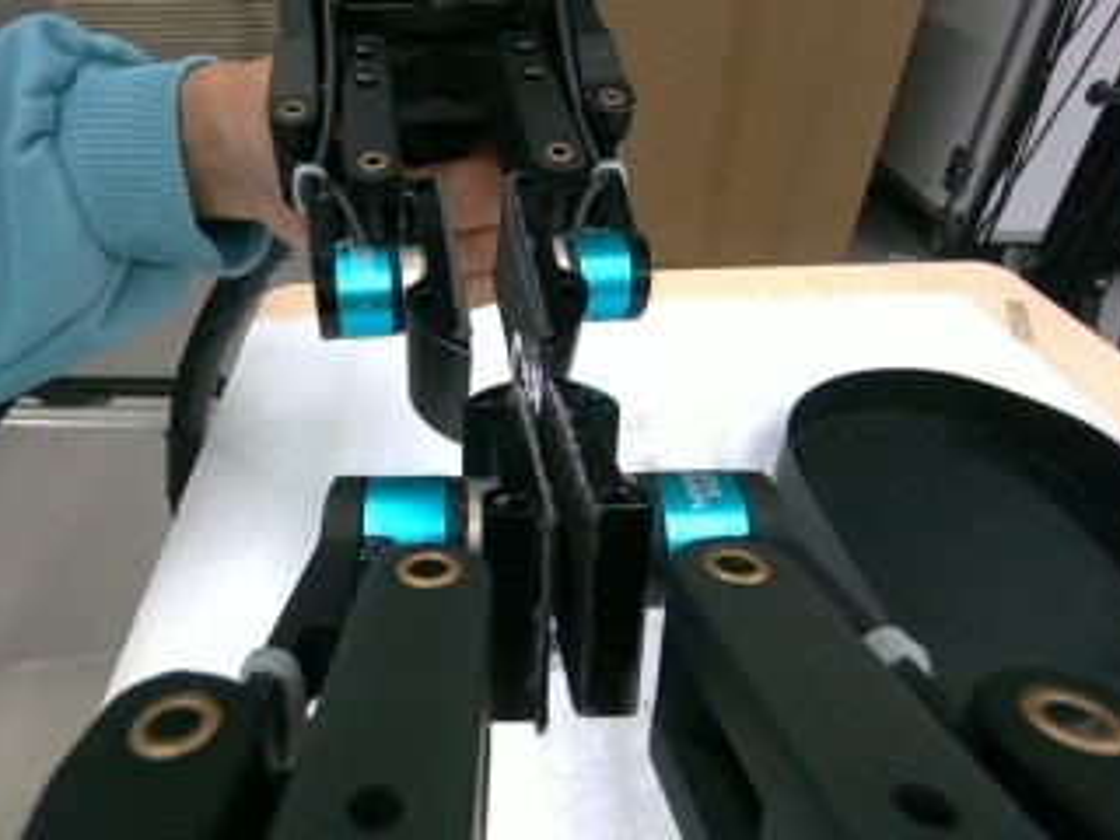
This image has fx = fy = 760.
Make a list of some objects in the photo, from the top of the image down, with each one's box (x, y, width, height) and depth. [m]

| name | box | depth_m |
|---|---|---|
| cardboard box | [598, 0, 322, 266] | 1.771 |
| white paper sheet | [112, 294, 987, 546] | 0.457 |

